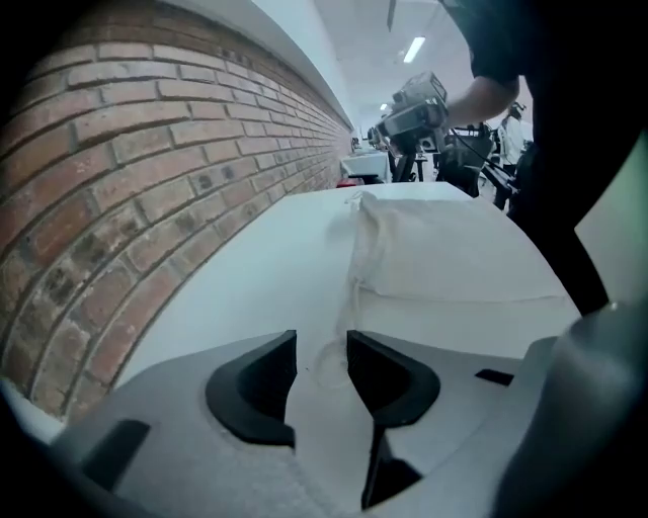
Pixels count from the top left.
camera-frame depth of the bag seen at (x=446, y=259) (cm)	16
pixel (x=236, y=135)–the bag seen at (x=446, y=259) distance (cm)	55
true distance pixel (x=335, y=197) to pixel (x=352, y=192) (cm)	6
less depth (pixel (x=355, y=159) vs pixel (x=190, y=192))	pixel (x=190, y=192)
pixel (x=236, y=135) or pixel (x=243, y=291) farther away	pixel (x=236, y=135)
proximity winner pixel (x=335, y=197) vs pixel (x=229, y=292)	pixel (x=229, y=292)
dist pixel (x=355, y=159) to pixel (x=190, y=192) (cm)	182
